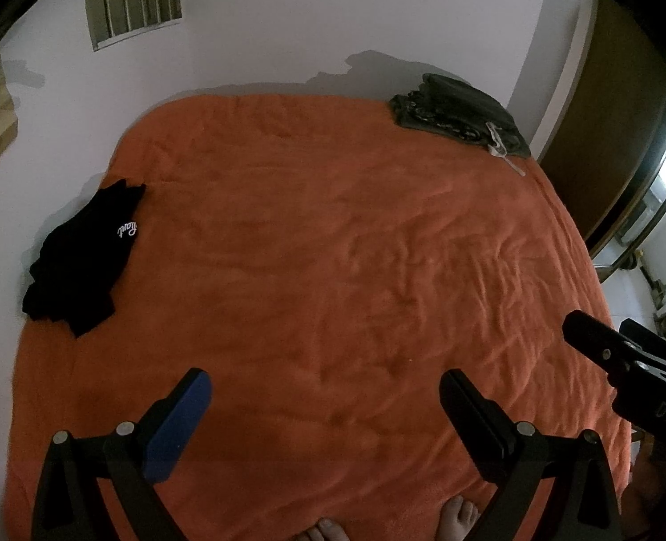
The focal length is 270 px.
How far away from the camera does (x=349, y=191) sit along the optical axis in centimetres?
57.1

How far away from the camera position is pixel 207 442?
11.30 inches

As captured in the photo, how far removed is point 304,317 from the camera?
0.405m

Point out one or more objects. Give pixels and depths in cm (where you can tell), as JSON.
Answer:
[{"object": "orange bed", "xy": [327, 276], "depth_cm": 44.7}, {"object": "crumpled black garment", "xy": [81, 260]}]

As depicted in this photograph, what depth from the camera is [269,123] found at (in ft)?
2.403

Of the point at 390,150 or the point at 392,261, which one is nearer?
the point at 392,261

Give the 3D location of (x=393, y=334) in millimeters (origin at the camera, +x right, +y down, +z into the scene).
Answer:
(91, 96, 400)

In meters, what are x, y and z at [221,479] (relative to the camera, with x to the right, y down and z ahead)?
(-0.146, 0.273, 0.260)

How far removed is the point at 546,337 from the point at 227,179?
0.764 m

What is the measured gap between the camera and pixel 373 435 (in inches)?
12.38

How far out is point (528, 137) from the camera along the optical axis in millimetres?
1048

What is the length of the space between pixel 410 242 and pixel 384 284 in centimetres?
11.3

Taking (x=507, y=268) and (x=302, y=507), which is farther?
(x=507, y=268)

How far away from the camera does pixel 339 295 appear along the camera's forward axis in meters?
0.431

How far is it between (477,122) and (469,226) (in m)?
0.467

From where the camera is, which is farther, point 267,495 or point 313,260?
point 313,260

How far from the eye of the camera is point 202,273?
1.430 feet

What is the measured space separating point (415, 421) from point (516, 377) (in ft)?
0.667
